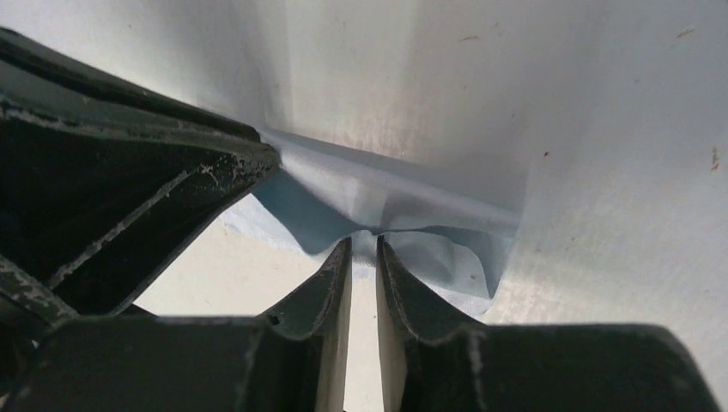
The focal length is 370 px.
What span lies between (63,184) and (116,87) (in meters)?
0.031

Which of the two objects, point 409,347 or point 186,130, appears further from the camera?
point 186,130

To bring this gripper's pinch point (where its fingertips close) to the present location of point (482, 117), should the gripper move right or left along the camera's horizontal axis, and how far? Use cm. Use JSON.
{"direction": "right", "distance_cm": 3.7}

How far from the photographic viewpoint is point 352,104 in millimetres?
128

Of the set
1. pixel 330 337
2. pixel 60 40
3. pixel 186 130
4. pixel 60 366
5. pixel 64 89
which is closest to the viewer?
pixel 60 366

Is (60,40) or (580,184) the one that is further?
(60,40)

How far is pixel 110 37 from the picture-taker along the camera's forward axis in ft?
0.521

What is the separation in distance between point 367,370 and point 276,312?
5.71 inches

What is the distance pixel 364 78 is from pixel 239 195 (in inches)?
2.40

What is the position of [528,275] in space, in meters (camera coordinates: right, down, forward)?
(0.058, 0.025, 0.133)

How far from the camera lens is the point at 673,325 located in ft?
0.394

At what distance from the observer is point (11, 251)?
8.4 cm

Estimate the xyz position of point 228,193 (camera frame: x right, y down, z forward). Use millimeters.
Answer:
(-49, -5, 131)

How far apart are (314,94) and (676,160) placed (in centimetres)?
11.0

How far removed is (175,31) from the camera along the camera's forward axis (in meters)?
0.143

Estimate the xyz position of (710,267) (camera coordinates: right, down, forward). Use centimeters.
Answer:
(10.0, 1.8, 10.7)

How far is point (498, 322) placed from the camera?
152 mm

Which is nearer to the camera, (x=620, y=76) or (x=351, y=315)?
(x=620, y=76)

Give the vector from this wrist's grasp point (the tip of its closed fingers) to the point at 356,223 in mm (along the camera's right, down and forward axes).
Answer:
(-3, -10, 4)

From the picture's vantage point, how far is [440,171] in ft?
0.416

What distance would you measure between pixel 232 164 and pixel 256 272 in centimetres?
9.4

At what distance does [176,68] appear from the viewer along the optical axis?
6.00 inches

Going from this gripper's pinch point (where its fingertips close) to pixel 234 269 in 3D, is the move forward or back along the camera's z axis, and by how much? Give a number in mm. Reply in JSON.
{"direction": "forward", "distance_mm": 60}

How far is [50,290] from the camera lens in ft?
0.292

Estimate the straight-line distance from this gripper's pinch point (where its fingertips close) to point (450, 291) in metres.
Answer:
0.040

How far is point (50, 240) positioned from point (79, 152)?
2.5cm

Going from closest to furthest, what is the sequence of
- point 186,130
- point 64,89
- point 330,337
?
point 330,337, point 64,89, point 186,130
